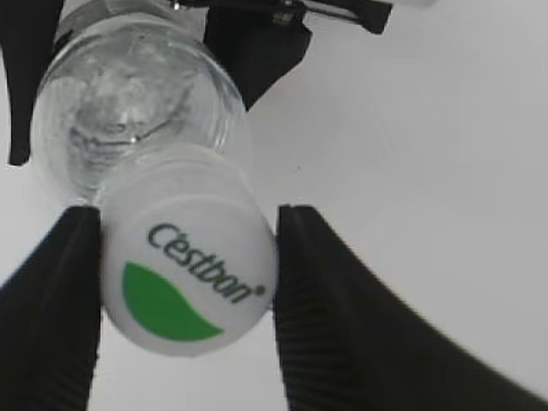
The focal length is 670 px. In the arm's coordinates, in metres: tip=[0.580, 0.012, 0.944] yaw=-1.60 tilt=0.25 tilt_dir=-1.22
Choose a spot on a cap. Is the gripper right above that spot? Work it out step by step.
Cap: at (186, 277)
Spot straight below the gripper: (190, 258)
Offset right in the picture ≈ -0.002 m
Offset up in the picture ≈ -0.001 m
Picture right, in the arm's axes = (cos(yaw), sin(yaw)) = (cos(-1.60), sin(-1.60)) = (-0.029, -1.000)
Picture up, in the arm's axes = (-sin(yaw), cos(yaw)) = (1.000, -0.029)
Move = offset right × picture right + offset up × picture up = -0.002 × (-0.029, -1.000) + (-0.001) × (1.000, -0.029) = (-0.001, 0.002) m
Target = tip + move = (0.580, 0.012) + (-0.001, 0.002) = (0.579, 0.014) m
Length of the move = √((-0.001)² + 0.002²) = 0.002 m
Lined up (within 0.02 m)? 0.002 < 0.02, so yes
